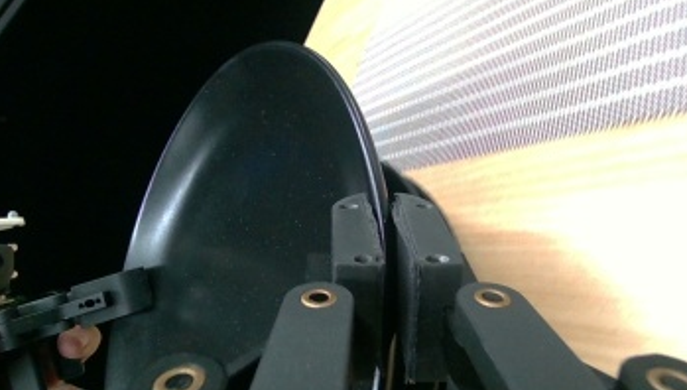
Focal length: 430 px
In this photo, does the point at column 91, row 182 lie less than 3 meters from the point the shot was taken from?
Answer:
Yes.
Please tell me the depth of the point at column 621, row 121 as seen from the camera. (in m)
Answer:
0.150 meters.
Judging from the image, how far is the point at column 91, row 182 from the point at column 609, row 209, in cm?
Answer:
126.0 centimeters.
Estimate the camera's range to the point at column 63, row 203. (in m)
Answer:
1.123 meters.
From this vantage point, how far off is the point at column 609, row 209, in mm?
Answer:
140 millimeters.
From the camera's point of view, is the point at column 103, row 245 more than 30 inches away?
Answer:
Yes.
